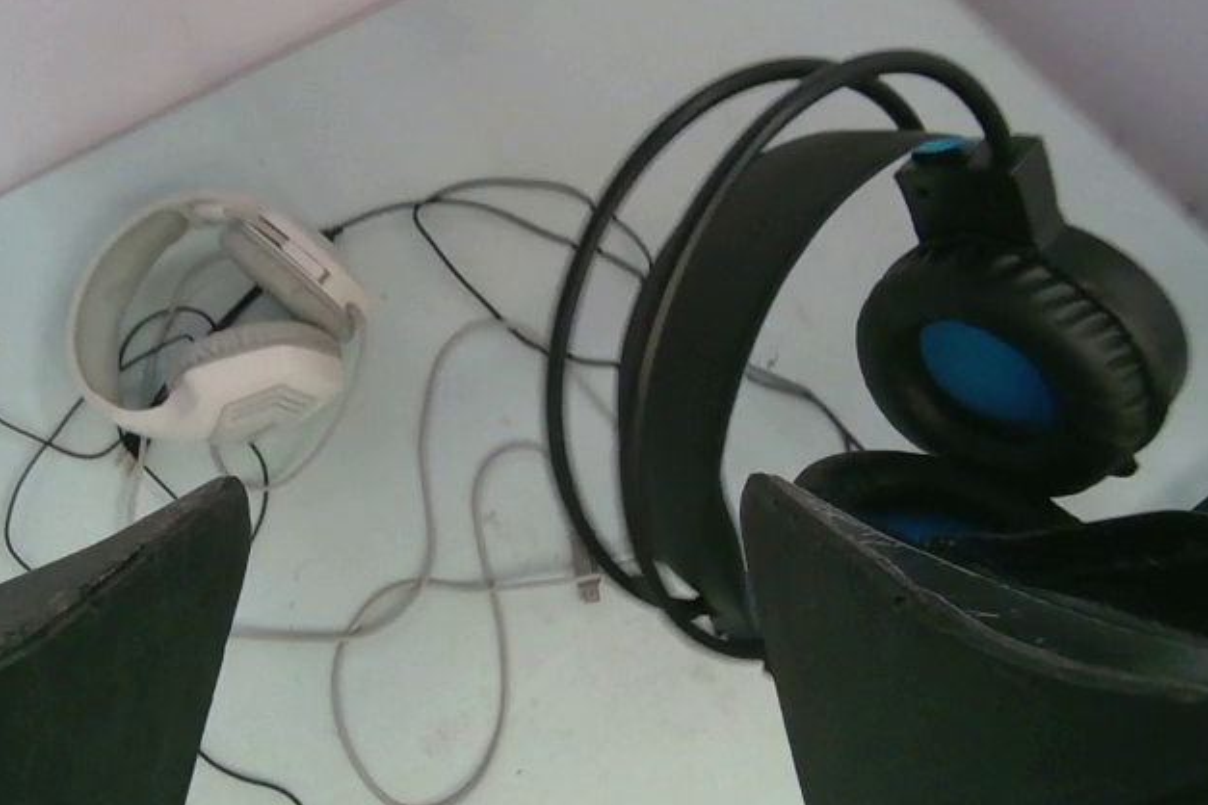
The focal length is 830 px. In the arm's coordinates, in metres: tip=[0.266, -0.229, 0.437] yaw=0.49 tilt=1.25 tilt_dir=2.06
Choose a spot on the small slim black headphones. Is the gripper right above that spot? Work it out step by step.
Small slim black headphones: at (1022, 349)
Spot straight below the gripper: (501, 652)
Gap right in the picture: about 0.164 m
Gap up in the picture: about 0.067 m
Picture right, in the arm's axes = (cos(yaw), sin(yaw)) = (cos(0.49), sin(0.49)) = (0.882, 0.471)
Picture up, in the arm's axes = (-sin(yaw), cos(yaw)) = (-0.471, 0.882)
Move = gap right * picture right + gap up * picture up = 0.164 * (0.882, 0.471) + 0.067 * (-0.471, 0.882) = (0.113, 0.136) m
New position = tip + move = (0.266, -0.229) + (0.113, 0.136) = (0.379, -0.093) m
Length of the move = sqrt(0.113^2 + 0.136^2) = 0.177 m
Lined up (within 0.02 m)? 0.177 >= 0.02, so no
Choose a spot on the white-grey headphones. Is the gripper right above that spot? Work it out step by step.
White-grey headphones: at (261, 370)
Spot straight below the gripper: (501, 652)
Gap right in the picture: about -0.149 m
Gap up in the picture: about 0.160 m
Picture right, in the arm's axes = (cos(yaw), sin(yaw)) = (cos(0.49), sin(0.49)) = (0.882, 0.471)
Picture up, in the arm's axes = (-sin(yaw), cos(yaw)) = (-0.471, 0.882)
Move = gap right * picture right + gap up * picture up = -0.149 * (0.882, 0.471) + 0.160 * (-0.471, 0.882) = (-0.207, 0.071) m
New position = tip + move = (0.266, -0.229) + (-0.207, 0.071) = (0.059, -0.158) m
Length of the move = sqrt((-0.207)^2 + 0.071^2) = 0.219 m
Lined up (within 0.02 m)? 0.219 >= 0.02, so no
